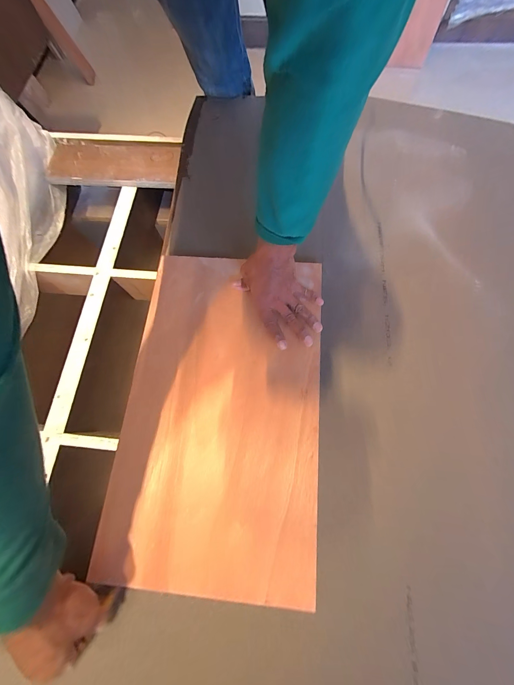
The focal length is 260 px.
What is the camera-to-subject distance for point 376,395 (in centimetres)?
45.0

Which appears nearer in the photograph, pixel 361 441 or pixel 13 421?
pixel 13 421

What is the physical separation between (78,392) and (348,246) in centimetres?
63.5

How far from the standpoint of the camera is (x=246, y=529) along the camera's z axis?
0.385 meters

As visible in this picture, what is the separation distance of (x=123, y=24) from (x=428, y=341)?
2249 mm

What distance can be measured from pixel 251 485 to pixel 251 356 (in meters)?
0.209

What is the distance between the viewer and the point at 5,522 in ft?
0.692

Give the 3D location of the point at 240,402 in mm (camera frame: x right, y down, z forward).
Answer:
(-27, 102, 440)

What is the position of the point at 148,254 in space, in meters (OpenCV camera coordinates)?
(-0.303, -0.249, 0.725)

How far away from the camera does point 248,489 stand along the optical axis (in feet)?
1.321

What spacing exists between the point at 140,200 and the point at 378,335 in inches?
26.49

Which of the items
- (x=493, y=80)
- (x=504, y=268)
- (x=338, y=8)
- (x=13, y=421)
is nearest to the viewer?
(x=338, y=8)

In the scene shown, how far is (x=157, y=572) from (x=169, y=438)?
0.590ft

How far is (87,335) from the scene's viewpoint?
54.9 cm

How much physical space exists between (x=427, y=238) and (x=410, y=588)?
0.616 metres

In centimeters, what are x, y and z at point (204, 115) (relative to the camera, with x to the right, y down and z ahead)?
(-13.4, -58.0, 65.3)

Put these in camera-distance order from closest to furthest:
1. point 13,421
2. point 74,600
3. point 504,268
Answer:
1. point 13,421
2. point 74,600
3. point 504,268

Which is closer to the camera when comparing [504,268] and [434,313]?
[434,313]

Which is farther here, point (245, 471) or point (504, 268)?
point (504, 268)

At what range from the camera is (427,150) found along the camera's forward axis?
0.608 metres

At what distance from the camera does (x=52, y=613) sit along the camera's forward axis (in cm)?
26.8

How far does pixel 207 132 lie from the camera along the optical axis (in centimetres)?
63.8

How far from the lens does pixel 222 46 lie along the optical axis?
1.818ft
